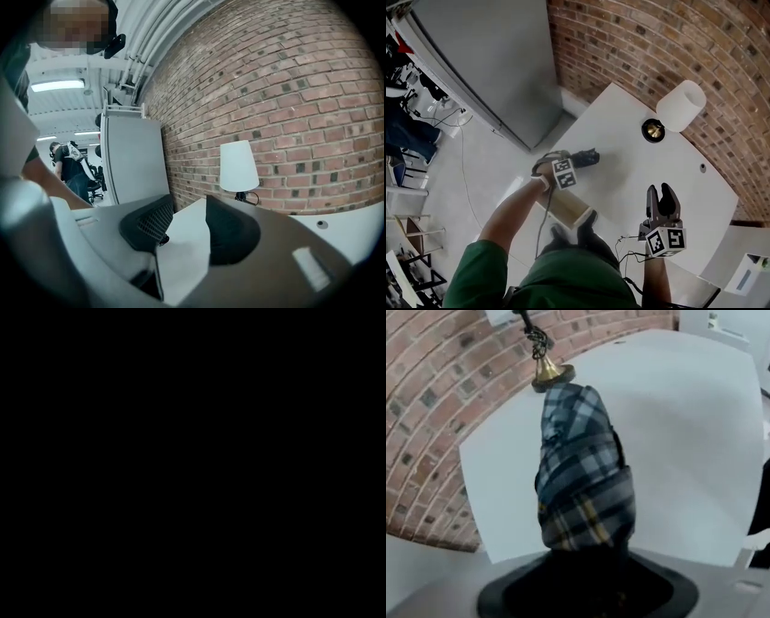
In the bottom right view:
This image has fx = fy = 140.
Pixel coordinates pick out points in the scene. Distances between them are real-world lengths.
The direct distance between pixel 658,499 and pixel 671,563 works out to 74 mm.
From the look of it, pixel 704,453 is 156 mm from the camera.
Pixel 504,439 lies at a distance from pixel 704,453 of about 367 mm.
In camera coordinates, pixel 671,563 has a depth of 109 mm.
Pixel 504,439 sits 291 mm from the camera.
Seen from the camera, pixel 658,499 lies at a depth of 141 mm.
